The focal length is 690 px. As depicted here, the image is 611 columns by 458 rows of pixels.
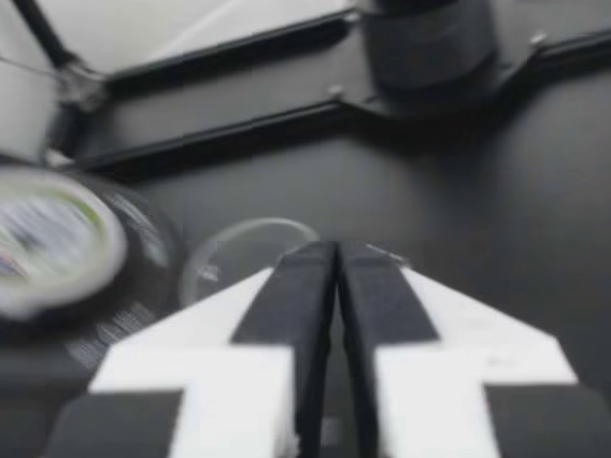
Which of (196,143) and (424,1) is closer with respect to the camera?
(424,1)

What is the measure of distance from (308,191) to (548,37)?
0.899 ft

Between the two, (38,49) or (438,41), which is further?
(38,49)

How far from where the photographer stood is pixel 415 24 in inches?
22.40

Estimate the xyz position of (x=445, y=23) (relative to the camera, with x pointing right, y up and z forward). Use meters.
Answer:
(0.117, 0.173, 0.567)

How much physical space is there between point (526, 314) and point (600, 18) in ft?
1.119

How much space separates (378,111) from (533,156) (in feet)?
0.468

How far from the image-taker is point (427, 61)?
0.593 meters

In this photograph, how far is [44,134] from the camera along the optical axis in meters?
0.769

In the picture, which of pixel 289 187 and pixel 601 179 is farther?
pixel 289 187

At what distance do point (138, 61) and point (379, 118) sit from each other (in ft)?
1.273

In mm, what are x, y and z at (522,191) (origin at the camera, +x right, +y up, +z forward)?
(168, 29, 524)

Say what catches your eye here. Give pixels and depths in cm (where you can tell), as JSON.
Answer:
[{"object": "cup", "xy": [240, 261], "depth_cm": 49.9}, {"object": "capsule", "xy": [41, 240]}]

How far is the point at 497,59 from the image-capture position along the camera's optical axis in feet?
1.974

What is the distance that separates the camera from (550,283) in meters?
0.461

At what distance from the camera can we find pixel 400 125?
0.621m

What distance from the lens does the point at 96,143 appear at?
75.8 cm

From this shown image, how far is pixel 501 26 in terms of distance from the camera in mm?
633
